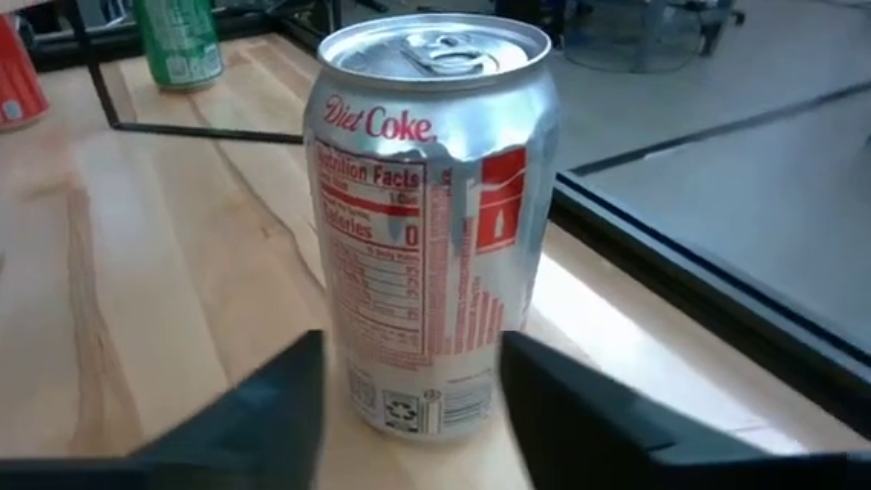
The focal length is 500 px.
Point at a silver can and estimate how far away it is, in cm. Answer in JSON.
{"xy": [430, 117], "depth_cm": 10.3}
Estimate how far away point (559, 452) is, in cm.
7.5
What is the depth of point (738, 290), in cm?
19.5
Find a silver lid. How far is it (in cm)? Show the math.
Location: (447, 48)
Edge pixels: (319, 48), (548, 48)
Size in the image = 548 - 319 = 229 px
Real size ≈ 5.3 cm
Depth = focal length · real size / size in the image = 500 · 5.3 / 229 = 11.6 cm
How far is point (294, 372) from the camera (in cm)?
8.3
